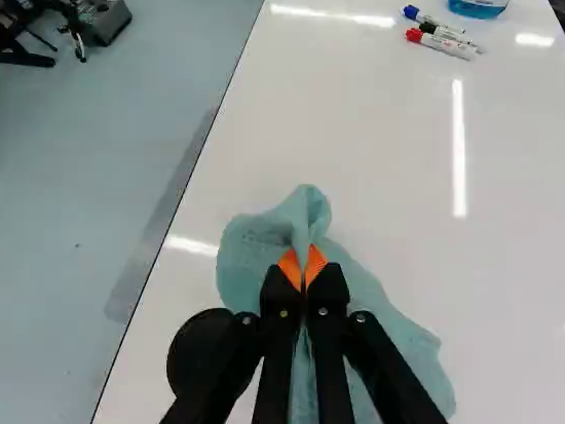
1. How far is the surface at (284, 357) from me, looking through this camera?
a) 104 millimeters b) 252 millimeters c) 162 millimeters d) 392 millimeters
a
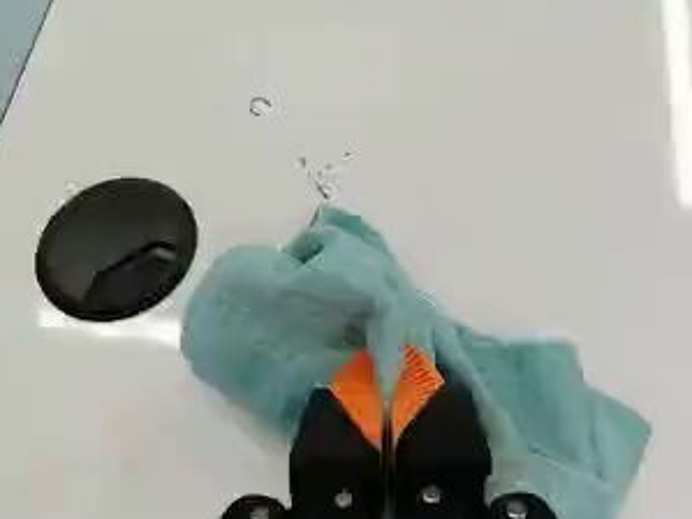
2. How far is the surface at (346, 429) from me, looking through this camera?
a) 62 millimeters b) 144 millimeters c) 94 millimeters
b
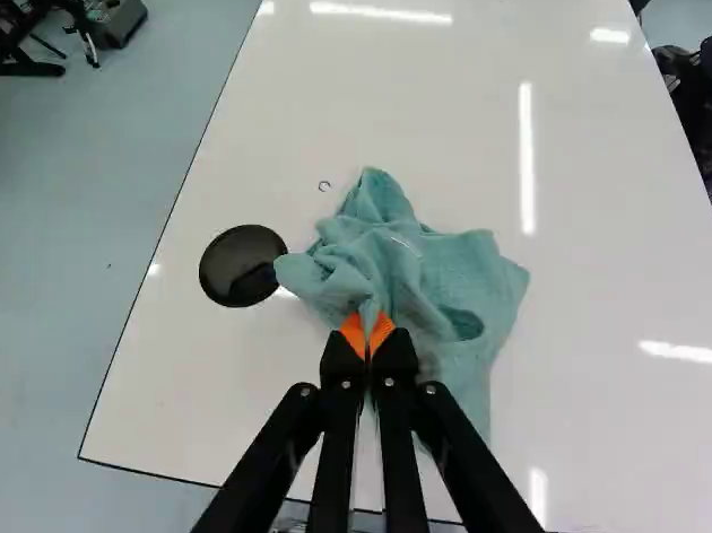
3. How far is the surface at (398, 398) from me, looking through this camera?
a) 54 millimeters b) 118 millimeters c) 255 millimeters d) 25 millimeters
b
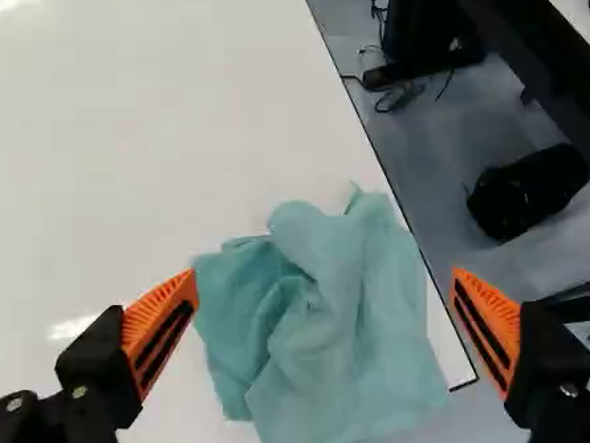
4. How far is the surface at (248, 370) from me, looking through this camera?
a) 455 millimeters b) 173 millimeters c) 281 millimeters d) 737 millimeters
c
